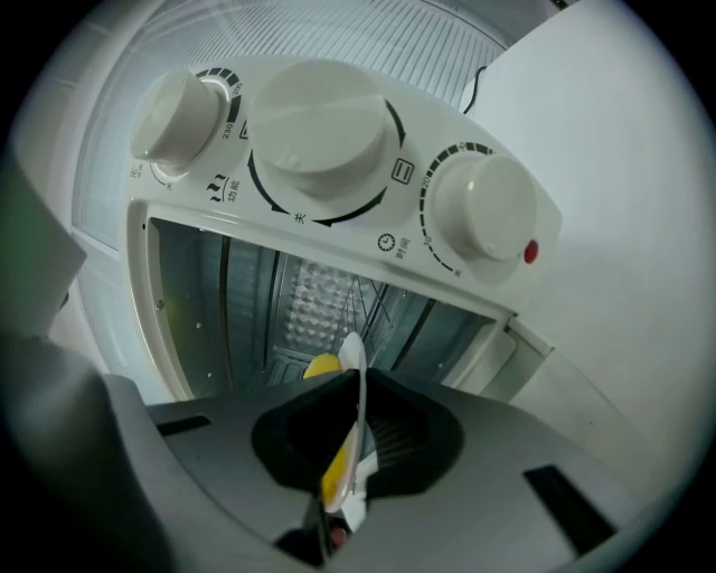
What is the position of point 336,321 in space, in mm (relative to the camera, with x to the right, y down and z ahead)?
(-48, 73, 328)

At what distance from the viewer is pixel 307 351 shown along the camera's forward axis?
1.132 feet

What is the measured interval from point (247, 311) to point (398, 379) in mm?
375

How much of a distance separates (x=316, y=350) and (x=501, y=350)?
334 millimetres

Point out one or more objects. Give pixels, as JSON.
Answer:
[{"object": "food", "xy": [323, 366]}]

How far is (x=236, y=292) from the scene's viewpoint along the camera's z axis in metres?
0.32

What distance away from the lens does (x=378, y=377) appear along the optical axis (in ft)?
0.24

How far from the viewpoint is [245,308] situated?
13.00 inches

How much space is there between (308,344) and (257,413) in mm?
324

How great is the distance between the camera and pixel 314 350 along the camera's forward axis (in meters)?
0.34

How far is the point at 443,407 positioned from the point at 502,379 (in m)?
0.08

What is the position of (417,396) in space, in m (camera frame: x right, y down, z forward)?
(0.021, 0.040, 0.052)

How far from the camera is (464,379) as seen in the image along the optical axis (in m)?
0.10

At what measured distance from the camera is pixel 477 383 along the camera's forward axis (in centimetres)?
9.4

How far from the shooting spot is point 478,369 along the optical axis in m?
0.10
